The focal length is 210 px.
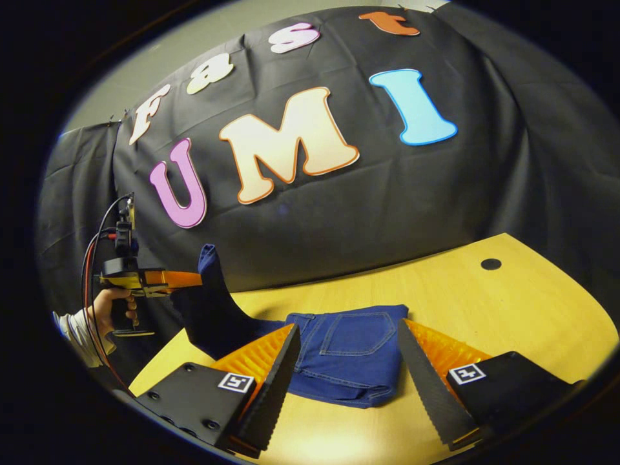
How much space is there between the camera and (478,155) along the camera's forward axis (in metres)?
0.39

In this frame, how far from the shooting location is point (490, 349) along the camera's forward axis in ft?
0.55

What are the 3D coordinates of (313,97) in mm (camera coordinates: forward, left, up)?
(482, 11, 445)

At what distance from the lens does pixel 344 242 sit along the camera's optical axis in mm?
569

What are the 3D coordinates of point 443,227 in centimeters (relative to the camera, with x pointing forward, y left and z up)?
(48.3, -36.5, 2.0)

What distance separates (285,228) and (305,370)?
1.392 feet

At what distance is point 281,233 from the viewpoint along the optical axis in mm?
603

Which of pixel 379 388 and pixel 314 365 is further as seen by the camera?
pixel 314 365

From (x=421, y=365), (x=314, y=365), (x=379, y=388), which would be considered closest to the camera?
(x=421, y=365)

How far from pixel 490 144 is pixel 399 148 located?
29.2 cm

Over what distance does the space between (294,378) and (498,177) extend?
76.1 centimetres

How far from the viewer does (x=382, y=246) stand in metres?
0.55

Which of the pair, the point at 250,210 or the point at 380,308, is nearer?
the point at 380,308

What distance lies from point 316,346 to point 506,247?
1.814ft

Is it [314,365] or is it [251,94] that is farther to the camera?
[251,94]

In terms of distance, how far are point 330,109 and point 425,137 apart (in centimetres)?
27.6

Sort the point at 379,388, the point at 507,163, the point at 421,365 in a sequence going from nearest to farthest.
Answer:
the point at 421,365
the point at 379,388
the point at 507,163

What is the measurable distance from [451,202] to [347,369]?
51.1 centimetres

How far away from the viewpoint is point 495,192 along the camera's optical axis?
0.41 meters

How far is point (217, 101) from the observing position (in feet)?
1.75

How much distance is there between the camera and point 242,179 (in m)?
0.58

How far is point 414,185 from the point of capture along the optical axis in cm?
46.7

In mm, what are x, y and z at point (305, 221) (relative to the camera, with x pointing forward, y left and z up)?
(572, 12, 36)
